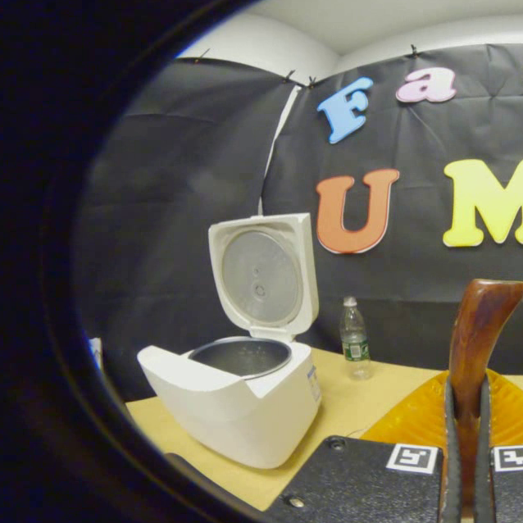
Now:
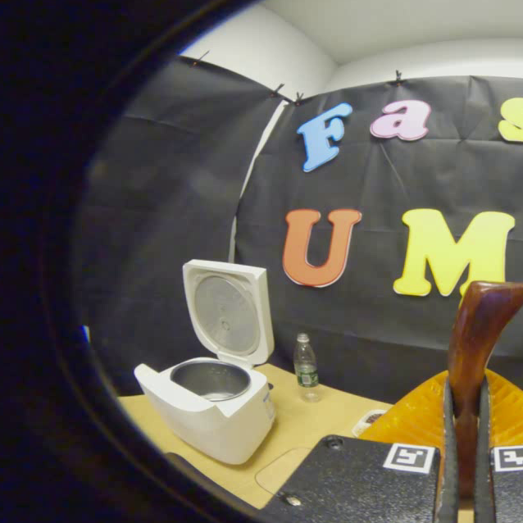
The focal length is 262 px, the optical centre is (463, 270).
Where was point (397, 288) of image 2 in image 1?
[447, 240]
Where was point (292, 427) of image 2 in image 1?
[340, 411]
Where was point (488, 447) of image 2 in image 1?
on the gripper
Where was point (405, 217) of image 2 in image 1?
[447, 170]
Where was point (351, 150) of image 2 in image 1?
[378, 117]
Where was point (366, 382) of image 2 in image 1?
[421, 351]
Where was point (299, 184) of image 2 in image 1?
[327, 155]
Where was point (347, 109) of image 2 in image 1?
[368, 82]
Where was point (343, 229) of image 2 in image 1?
[381, 190]
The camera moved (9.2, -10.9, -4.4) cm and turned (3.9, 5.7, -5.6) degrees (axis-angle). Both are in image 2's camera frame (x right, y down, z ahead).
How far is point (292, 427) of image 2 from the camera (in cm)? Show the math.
Match in image 1: (340, 411)
Lens distortion: too large to triangulate
Estimated depth ≈ 38.6 cm
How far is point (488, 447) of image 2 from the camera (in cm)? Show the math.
Match in image 1: it moves with the camera, so can't triangulate
Estimated depth ≈ 6.7 cm
